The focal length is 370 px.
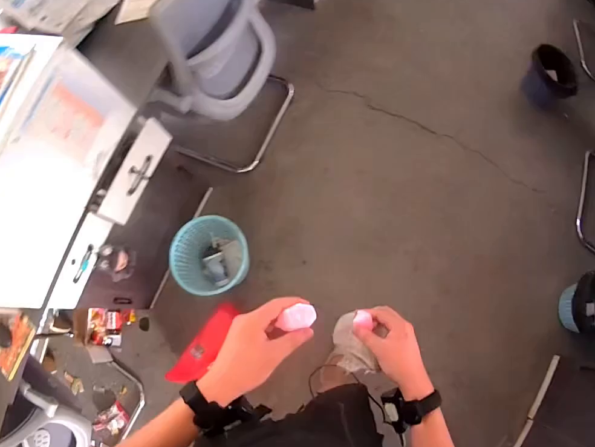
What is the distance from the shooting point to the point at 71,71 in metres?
0.625

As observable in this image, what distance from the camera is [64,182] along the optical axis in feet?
2.432

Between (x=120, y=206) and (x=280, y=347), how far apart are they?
0.711 m

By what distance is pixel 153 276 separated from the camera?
1.281 meters

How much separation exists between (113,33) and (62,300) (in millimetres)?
842

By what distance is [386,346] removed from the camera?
1.691ft

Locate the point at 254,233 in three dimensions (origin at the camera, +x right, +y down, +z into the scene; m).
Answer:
(-0.184, 0.044, 1.605)

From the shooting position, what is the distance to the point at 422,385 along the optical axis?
1.594 feet

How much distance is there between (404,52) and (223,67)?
102.6 cm

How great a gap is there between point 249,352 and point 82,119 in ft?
2.141

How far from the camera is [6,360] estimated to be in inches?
29.85

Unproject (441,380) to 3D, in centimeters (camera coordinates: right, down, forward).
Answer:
(69.8, 68.7, 152.3)

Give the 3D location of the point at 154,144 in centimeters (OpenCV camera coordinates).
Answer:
(-38.0, -22.3, 94.9)

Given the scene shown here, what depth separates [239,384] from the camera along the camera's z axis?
39.2 centimetres

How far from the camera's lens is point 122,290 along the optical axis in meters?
1.112

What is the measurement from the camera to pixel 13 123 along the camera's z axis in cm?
54.0

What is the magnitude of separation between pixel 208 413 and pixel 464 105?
1.762m
